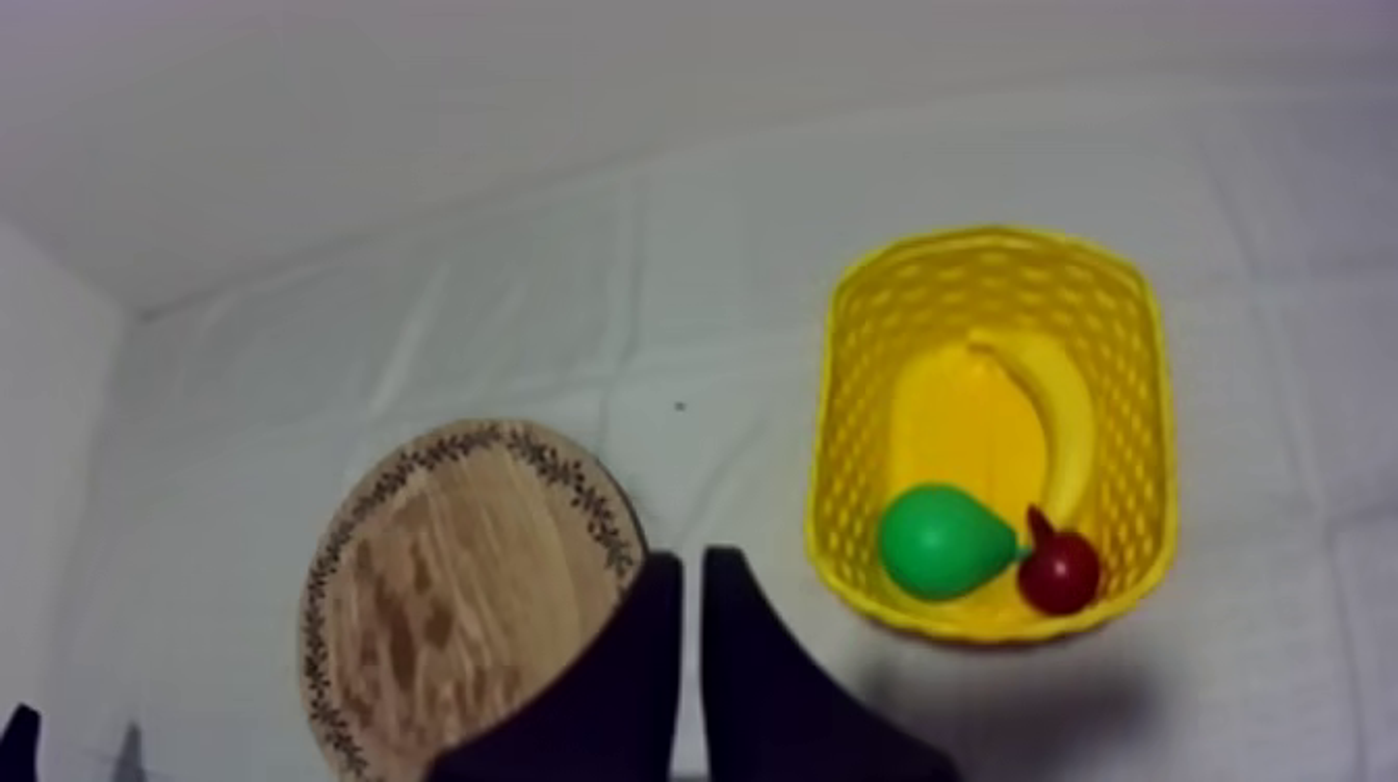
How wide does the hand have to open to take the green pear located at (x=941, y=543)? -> 6.4 cm
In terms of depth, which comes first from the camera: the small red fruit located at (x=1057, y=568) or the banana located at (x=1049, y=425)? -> The small red fruit
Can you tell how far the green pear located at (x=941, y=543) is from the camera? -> 40.0 cm
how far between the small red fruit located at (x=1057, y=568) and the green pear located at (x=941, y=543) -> 6.5 cm
